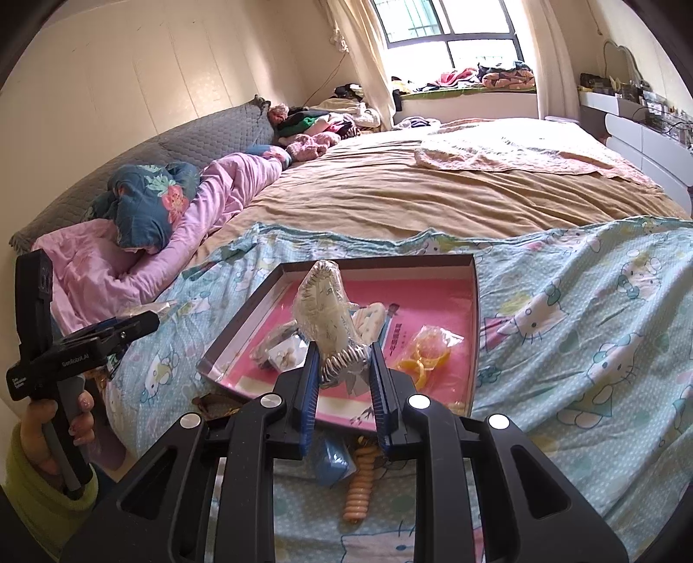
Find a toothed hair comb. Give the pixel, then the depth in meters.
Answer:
(326,303), 0.133 meters

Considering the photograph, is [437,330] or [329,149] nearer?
[437,330]

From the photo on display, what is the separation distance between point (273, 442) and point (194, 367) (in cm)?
35.0

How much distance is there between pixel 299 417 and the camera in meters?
0.07

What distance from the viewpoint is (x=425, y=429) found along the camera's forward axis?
0.215 feet

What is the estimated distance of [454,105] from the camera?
6.688 feet

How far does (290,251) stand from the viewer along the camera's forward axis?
544mm

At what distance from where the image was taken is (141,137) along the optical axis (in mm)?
1166

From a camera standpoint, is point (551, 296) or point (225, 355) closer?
point (551, 296)

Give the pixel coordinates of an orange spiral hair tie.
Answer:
[359, 485]

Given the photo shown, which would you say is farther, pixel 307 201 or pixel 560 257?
pixel 307 201

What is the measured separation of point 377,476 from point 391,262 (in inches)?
10.32

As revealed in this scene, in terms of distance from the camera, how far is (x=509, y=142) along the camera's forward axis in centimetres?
73.7

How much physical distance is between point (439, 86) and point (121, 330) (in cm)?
301.2

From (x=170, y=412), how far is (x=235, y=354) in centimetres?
13.5

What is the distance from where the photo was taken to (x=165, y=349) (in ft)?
1.30

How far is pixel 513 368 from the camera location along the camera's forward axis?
0.21 meters

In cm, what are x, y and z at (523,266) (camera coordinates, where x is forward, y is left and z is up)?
(29.0, -23.4, 2.4)

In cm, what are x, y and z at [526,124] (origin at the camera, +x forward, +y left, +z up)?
(93.7, -94.2, 82.8)

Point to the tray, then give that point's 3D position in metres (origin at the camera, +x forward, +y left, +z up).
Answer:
[476, 311], at (0.243, -0.133, -0.027)
